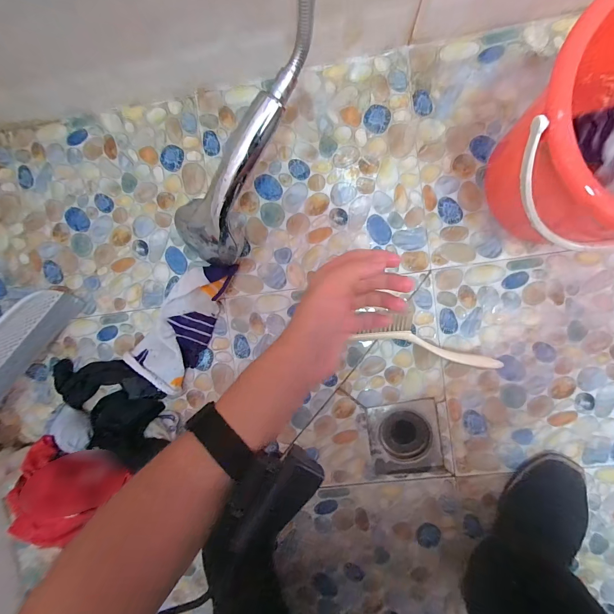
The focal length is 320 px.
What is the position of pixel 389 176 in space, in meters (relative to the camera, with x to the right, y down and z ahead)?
(0.114, -0.179, 0.443)

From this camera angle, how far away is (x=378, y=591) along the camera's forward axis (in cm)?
48.0

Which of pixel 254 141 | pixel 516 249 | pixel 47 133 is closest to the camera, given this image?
pixel 254 141

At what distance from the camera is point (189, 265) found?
479 mm

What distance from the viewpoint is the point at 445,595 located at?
472mm

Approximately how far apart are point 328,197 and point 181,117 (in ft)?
0.794

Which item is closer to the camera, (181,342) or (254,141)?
(254,141)

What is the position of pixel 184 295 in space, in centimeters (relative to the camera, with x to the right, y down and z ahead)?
(-18.0, -1.7, 47.3)

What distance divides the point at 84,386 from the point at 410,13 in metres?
0.676

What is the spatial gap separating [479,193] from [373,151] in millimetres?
154

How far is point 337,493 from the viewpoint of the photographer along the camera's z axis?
0.478m

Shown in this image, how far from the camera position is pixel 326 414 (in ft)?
1.555

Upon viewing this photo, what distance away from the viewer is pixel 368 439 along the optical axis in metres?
0.473

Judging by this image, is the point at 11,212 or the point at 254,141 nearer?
the point at 254,141

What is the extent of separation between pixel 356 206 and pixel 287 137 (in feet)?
0.449

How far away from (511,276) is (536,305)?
0.053m

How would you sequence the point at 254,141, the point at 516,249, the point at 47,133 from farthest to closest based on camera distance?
the point at 47,133
the point at 516,249
the point at 254,141

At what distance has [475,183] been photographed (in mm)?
435

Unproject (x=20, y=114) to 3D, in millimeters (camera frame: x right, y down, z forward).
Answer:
(-416, -280, 468)

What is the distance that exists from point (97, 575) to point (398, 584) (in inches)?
18.42

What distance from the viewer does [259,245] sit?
0.466 m

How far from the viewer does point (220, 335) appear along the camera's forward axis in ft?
1.593
